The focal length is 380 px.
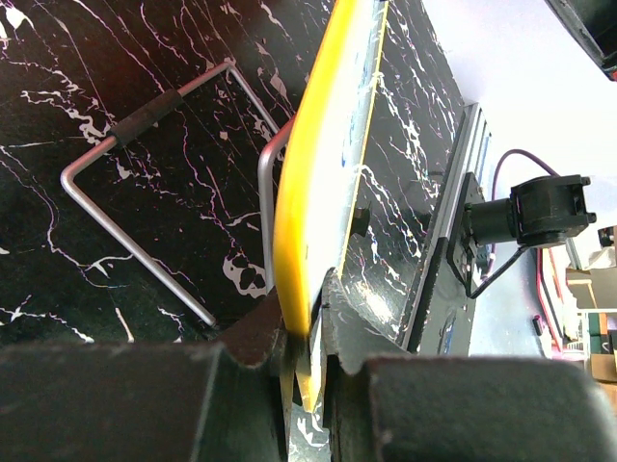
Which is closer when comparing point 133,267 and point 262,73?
point 133,267

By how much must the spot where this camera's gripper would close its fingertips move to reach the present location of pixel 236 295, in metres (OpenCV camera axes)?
(-0.045, 0.020, 0.093)

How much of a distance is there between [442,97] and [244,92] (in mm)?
428

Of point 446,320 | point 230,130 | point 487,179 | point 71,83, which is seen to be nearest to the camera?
point 71,83

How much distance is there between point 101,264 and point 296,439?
17.5 cm

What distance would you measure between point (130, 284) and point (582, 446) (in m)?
0.200

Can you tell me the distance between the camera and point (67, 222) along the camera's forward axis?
17.6 centimetres

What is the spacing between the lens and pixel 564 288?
1.058 meters

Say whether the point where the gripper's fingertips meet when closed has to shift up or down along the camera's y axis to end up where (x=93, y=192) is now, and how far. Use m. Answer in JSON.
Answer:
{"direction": "up", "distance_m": 0.041}

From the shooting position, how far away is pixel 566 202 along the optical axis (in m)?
0.450

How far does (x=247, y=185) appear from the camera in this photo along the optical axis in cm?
26.3

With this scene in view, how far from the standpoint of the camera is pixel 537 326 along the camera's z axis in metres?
0.806

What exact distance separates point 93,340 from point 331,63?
0.169 m

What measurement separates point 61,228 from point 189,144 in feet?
0.293

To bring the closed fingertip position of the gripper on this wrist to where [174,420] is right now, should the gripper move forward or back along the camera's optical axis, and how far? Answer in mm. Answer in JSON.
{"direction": "back", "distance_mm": 116}

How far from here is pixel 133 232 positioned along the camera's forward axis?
0.198 m

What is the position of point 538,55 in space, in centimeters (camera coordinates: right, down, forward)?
(38.8, -30.5, 63.0)

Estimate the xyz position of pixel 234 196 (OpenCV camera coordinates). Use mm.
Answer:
(-50, -25, 253)

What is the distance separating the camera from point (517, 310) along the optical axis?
2.330ft

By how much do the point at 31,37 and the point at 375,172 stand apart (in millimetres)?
300

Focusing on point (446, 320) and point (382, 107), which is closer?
point (382, 107)

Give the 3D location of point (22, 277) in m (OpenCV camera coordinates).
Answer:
(-0.124, 0.019, 0.160)

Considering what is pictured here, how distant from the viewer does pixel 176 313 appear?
0.687 feet

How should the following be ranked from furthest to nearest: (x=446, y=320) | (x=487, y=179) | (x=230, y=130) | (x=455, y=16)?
1. (x=487, y=179)
2. (x=455, y=16)
3. (x=446, y=320)
4. (x=230, y=130)

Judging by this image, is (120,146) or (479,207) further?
(479,207)

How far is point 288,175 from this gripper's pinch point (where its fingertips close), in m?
0.088

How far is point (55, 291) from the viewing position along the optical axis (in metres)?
0.168
